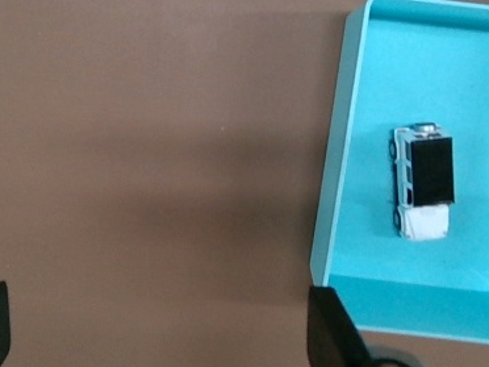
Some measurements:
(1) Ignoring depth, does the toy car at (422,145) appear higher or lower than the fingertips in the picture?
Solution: Higher
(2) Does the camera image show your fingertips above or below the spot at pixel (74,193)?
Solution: Below
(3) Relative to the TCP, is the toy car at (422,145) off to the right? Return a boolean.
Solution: True
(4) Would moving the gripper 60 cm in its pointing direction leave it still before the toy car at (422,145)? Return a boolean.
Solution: False
